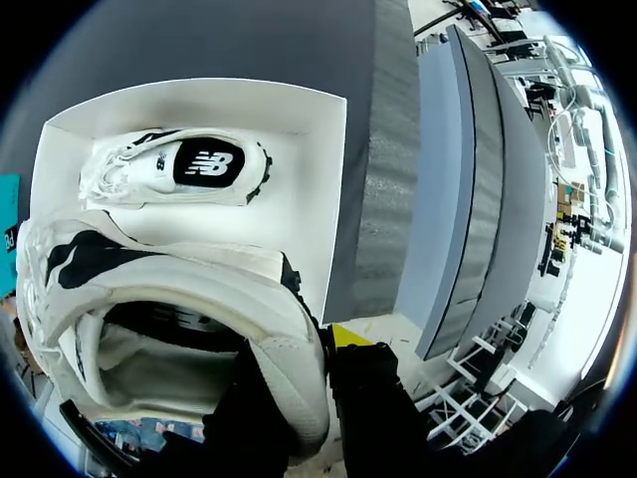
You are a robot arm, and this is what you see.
What's the distance from my viewpoint to the spot at [370, 92]? Answer in m. -> Looking through the camera, the spot at [370, 92] is about 0.296 meters away.
What's the distance from my viewpoint to the spot at [348, 217]? Answer in m. -> Looking through the camera, the spot at [348, 217] is about 0.338 meters away.
What's the distance from my viewpoint to the spot at [325, 183]? Answer in m. -> Looking through the camera, the spot at [325, 183] is about 0.174 meters away.
